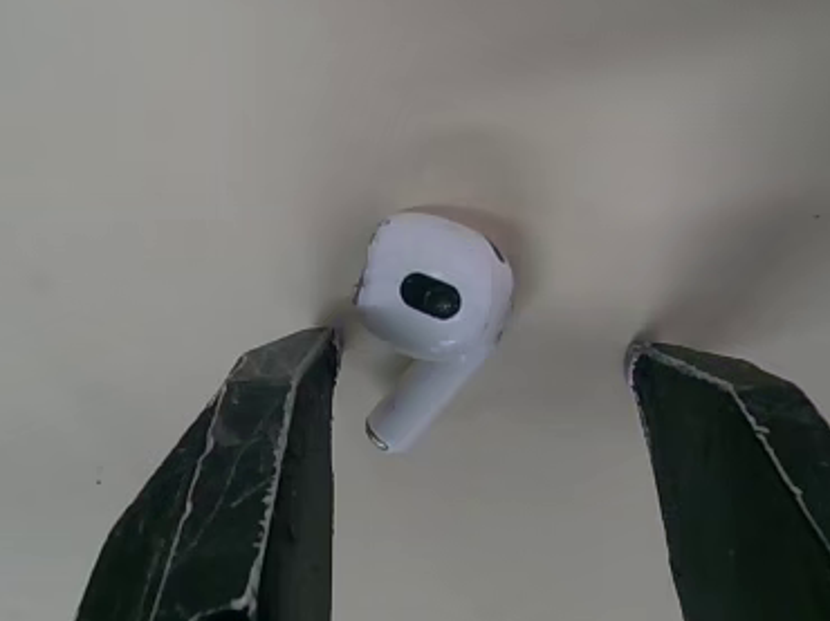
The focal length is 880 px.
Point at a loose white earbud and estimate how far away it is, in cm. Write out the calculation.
Position in the image: (434, 299)
Endpoints: (362, 317), (488, 355)
Size in the image = √((488 - 362)² + (355 - 317)²) = 132 px
True size ≈ 1.5 cm
Depth = focal length · true size / size in the image = 880 · 1.5 / 132 = 10.0 cm
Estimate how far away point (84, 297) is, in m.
0.12
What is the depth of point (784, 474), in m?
0.07
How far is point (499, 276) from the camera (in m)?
0.10
